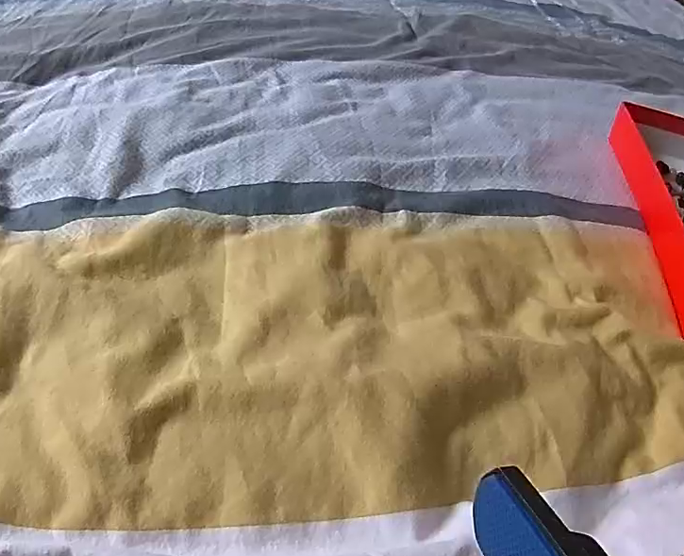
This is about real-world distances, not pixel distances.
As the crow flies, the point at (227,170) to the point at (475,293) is 0.163 m.
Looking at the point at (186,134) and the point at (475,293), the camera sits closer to the point at (475,293).
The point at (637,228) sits 0.364 m from the camera.
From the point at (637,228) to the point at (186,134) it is 0.312 m.
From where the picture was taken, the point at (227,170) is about 0.344 m away.
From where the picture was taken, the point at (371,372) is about 0.236 m away.
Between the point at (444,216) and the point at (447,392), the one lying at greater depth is the point at (444,216).
